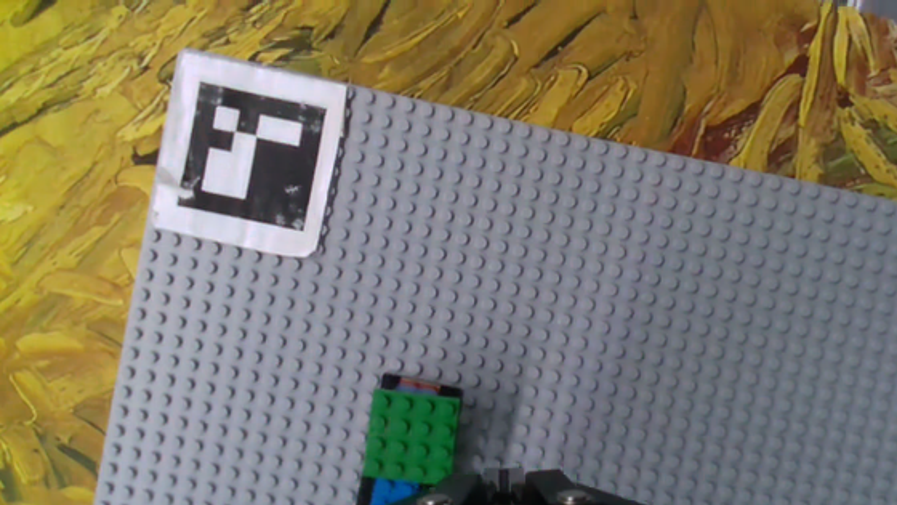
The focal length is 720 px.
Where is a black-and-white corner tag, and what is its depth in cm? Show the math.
Pixel: (253, 122)
Edge pixels: (227, 243), (266, 68)
Size in pixels = √((266 - 227)² + (243 - 68)²) = 179 px
Real size ≈ 7.1 cm
Depth = focal length · real size / size in pixels = 720 · 7.1 / 179 = 28.6 cm
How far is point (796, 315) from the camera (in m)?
0.296
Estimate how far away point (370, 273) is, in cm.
29.2
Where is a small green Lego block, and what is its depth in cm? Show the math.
Pixel: (414, 419)
Edge pixels: (406, 480), (416, 395)
Size in pixels = √((416 - 406)² + (480 - 395)²) = 86 px
Real size ≈ 3.2 cm
Depth = focal length · real size / size in pixels = 720 · 3.2 / 86 = 26.8 cm
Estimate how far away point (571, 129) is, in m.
0.294
